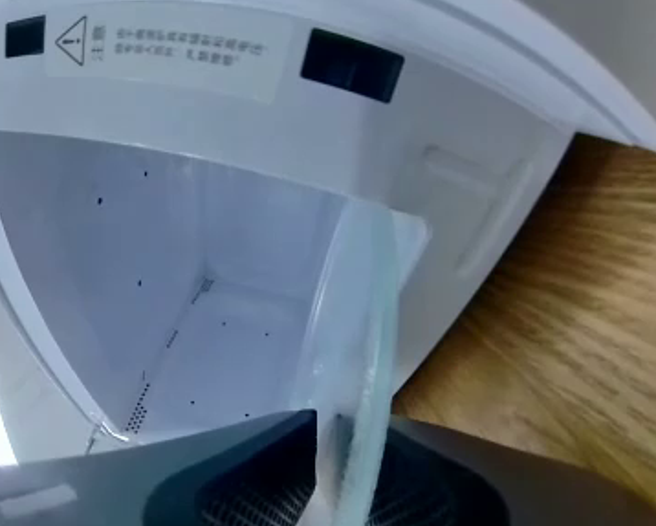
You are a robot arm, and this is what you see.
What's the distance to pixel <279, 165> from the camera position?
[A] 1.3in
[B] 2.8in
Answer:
[B] 2.8in
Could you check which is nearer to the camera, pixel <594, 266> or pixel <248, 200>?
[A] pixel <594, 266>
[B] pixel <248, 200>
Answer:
[A] pixel <594, 266>
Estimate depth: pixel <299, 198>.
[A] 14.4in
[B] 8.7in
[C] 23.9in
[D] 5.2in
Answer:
[A] 14.4in
